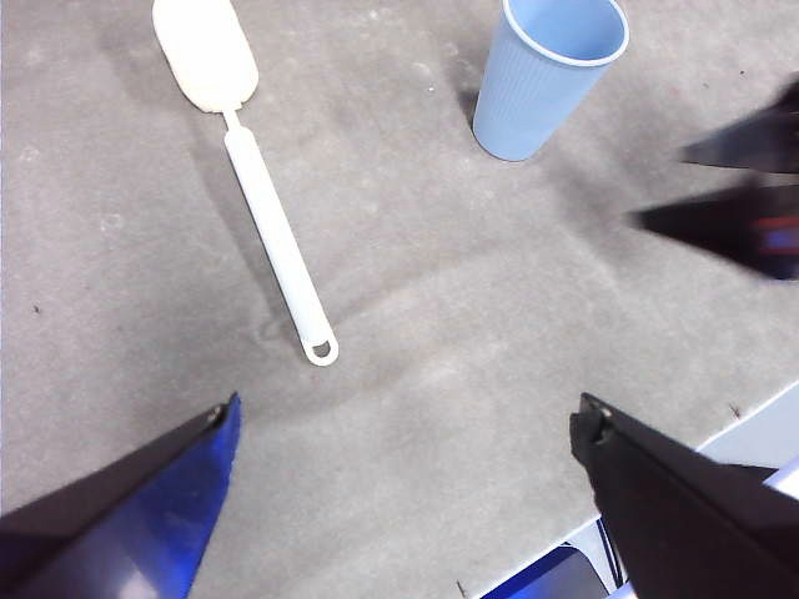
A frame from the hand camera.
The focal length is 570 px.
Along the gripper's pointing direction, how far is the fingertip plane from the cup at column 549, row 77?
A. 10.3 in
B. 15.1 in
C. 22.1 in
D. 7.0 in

A. 10.3 in

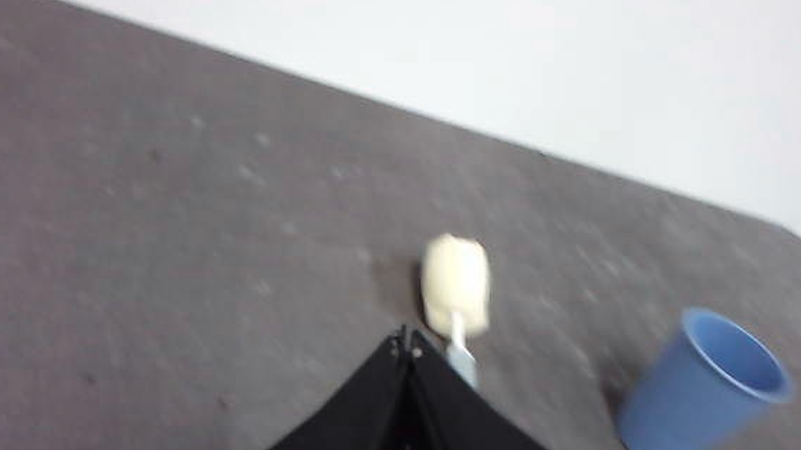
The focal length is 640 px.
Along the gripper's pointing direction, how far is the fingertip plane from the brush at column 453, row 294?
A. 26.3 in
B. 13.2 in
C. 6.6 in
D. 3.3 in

B. 13.2 in

